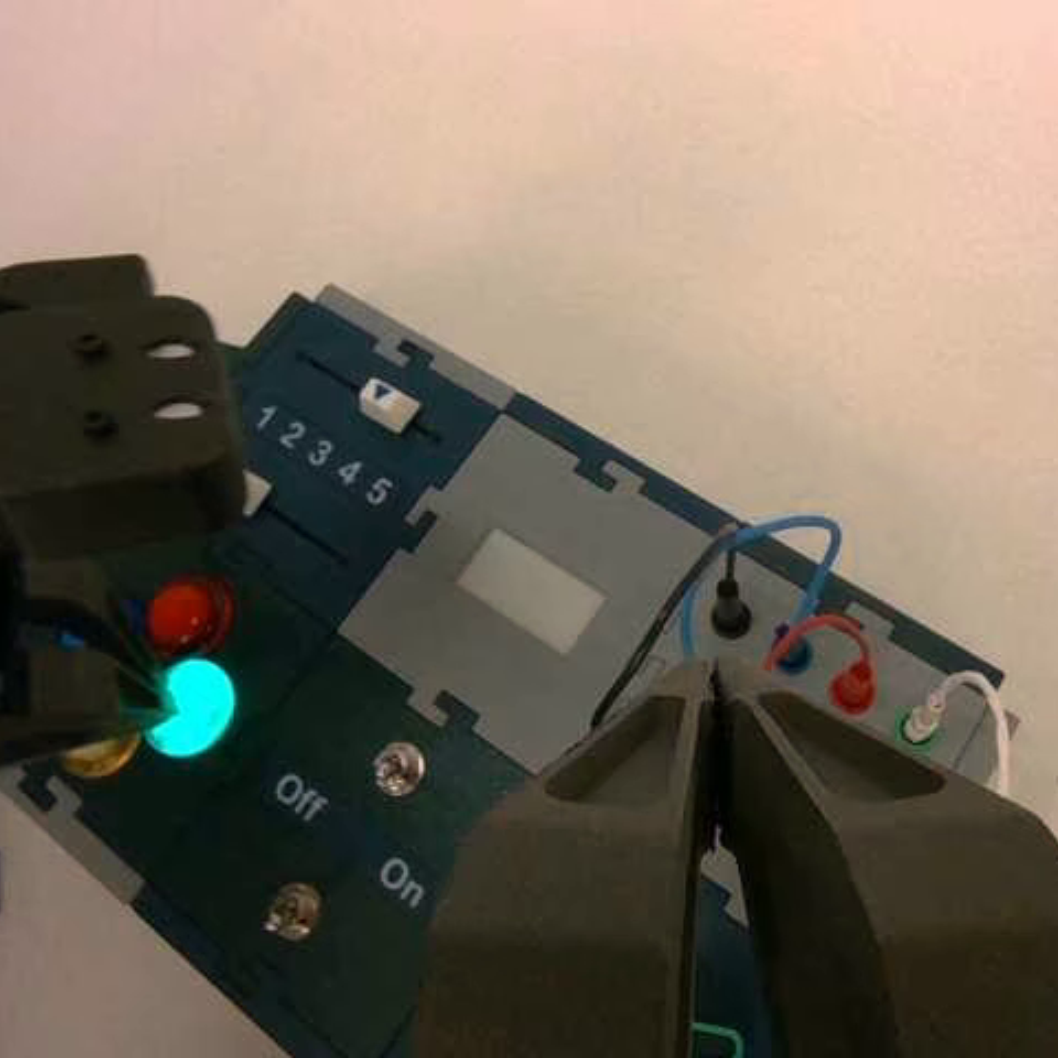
Question: Not the length, the width: how wide is the red button at <195, 607> (centimeters)?
Answer: 2.9 centimetres

Question: What's the distance from my viewpoint to the red button at <195, 607> (centimeters)?
Answer: 33.4 centimetres

